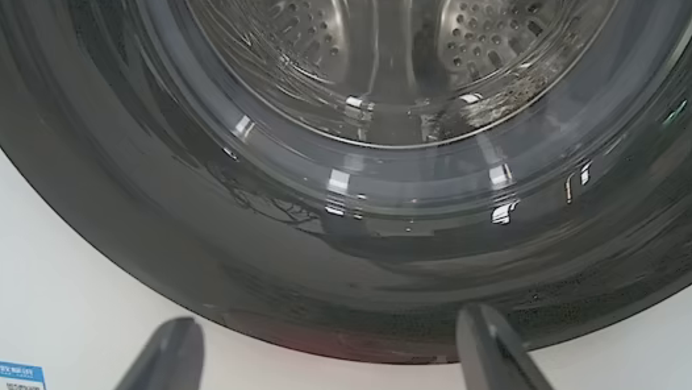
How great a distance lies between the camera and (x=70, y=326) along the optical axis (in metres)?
0.428

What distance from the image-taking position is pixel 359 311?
0.389 meters

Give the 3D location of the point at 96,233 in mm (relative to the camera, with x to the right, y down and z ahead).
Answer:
(-138, 22, 355)

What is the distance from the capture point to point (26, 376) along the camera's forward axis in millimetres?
456

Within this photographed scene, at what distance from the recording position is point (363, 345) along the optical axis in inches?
15.93

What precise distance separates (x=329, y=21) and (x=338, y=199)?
0.101m

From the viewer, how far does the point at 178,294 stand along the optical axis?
382mm

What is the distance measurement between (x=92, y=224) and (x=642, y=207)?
0.301 metres

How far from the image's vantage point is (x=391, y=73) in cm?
37.8

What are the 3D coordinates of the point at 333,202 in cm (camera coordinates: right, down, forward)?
(-0.7, 0.5, 38.0)

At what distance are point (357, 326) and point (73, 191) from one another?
0.181 metres

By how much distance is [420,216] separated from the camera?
0.385 meters

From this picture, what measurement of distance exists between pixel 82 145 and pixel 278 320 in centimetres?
15.3

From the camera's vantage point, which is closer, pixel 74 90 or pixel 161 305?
pixel 74 90

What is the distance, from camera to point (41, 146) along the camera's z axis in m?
0.327

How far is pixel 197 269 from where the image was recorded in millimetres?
368

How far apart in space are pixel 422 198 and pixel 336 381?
16.7cm

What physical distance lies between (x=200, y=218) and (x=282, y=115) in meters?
0.076

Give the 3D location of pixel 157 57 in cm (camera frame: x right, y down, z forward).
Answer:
(-9.9, -7.2, 34.0)
